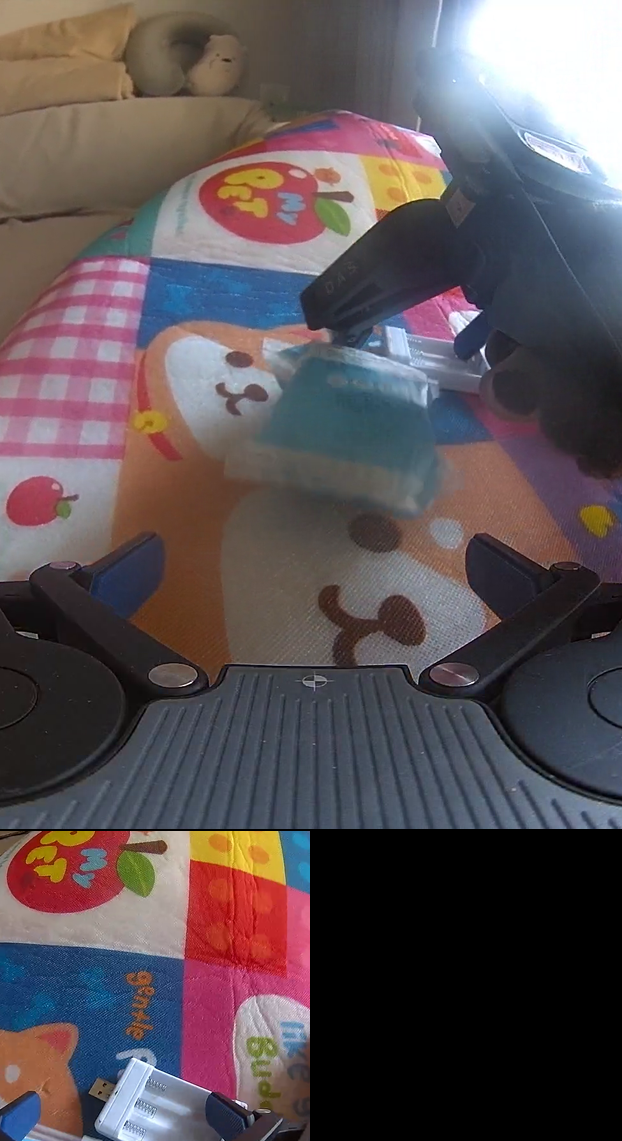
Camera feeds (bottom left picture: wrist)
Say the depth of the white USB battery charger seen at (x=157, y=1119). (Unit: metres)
0.124 metres.
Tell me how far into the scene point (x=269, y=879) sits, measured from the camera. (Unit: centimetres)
24.1 centimetres.
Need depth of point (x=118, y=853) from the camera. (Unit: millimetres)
228 millimetres.
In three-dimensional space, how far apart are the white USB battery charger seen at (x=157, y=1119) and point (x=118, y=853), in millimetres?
216 millimetres.
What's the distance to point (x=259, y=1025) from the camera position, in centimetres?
19.9 centimetres.
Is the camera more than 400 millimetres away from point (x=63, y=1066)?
No.
